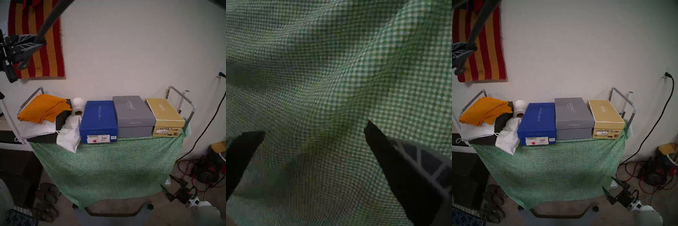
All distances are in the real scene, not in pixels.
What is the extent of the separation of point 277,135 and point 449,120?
255 millimetres

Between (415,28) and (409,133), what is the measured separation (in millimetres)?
125

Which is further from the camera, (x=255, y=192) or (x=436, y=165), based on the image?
(x=255, y=192)

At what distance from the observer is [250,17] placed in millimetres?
266

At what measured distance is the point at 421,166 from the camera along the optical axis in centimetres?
7.6

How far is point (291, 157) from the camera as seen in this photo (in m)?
0.28

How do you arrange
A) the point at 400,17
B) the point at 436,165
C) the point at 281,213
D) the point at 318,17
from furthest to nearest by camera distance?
the point at 281,213 → the point at 318,17 → the point at 400,17 → the point at 436,165

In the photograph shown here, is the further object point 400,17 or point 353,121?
point 353,121

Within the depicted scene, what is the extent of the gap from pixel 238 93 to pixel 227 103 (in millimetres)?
45

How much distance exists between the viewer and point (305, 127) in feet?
0.82

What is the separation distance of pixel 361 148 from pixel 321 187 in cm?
10.6

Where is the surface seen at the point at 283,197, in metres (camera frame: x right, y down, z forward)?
(-0.109, 0.175, 0.328)

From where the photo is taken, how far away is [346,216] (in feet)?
0.91

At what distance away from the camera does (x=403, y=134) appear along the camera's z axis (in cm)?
22.1

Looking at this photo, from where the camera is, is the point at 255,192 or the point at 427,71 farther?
the point at 255,192

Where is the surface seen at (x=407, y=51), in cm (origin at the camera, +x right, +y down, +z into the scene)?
(8.4, -7.3, 19.5)

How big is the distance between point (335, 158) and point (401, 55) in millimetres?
172

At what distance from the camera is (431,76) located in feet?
0.65

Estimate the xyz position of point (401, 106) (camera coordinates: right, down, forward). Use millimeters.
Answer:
(80, -8, 217)

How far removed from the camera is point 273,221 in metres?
0.36

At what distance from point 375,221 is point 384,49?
0.25m

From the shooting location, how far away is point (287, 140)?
273mm

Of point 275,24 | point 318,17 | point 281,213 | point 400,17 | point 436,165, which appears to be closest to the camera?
point 436,165
